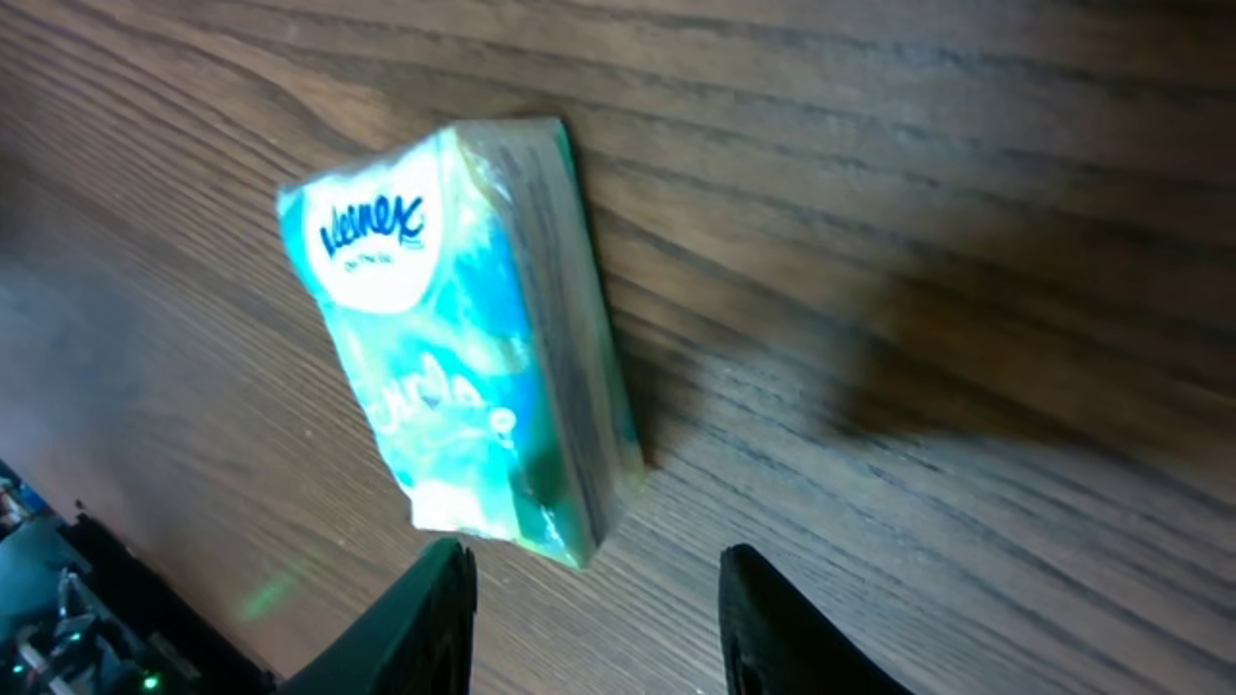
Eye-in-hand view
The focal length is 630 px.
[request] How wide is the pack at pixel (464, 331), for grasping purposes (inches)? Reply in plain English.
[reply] Width-wise, the pack at pixel (464, 331) comes in at 1.9 in.
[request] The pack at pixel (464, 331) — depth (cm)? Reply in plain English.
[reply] From the viewpoint of this photo, the pack at pixel (464, 331) is 9.5 cm away.
